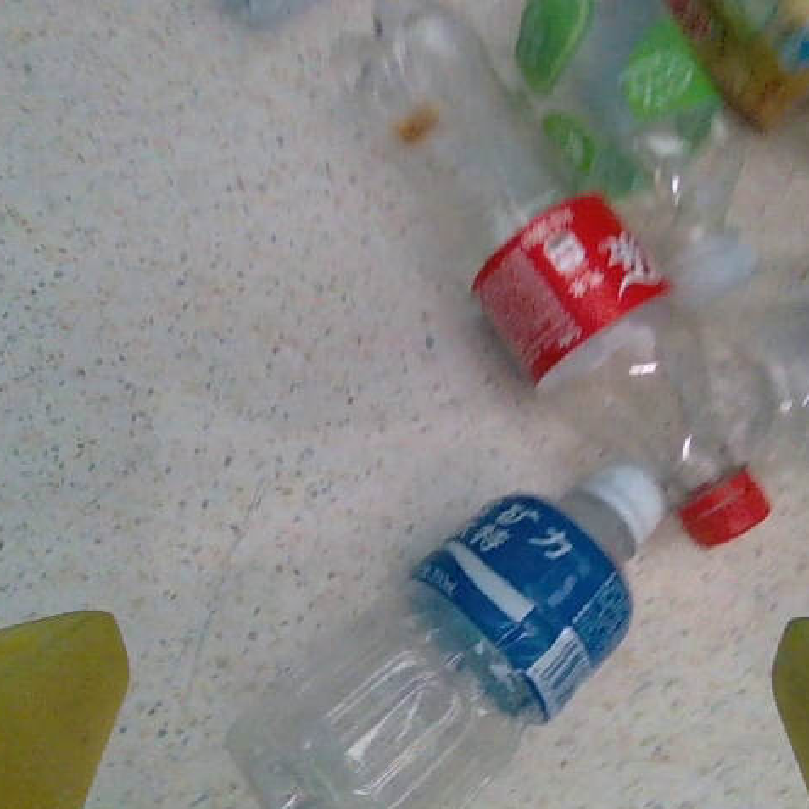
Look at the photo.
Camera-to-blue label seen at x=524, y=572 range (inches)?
Somewhere near 7.8 inches.

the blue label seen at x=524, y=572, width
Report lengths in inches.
Best guess: 2.3 inches.

